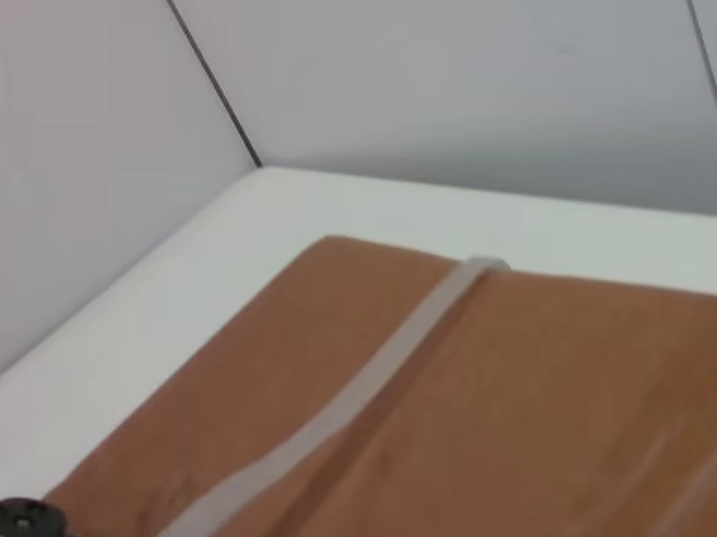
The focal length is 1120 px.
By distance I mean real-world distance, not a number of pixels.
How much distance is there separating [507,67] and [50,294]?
1.306 feet

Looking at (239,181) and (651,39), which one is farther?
(239,181)

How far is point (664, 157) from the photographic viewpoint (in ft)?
2.273

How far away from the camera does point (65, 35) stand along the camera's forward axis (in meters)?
0.859

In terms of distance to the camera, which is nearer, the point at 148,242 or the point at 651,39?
the point at 651,39

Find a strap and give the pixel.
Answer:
[364,392]

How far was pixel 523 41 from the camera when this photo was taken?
2.303 feet

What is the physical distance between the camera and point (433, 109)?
2.597 feet

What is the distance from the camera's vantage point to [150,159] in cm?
92.1

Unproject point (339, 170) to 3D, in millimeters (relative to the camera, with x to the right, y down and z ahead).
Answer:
(-16, -79, 896)

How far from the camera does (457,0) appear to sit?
2.342ft

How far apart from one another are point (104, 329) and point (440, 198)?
0.875ft

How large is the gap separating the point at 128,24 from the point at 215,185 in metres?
0.152

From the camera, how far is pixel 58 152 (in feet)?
2.851

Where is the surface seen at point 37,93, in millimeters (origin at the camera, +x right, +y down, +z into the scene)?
(-243, -133, 852)

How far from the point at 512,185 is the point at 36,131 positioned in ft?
1.192

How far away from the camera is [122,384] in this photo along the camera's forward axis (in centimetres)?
73.7
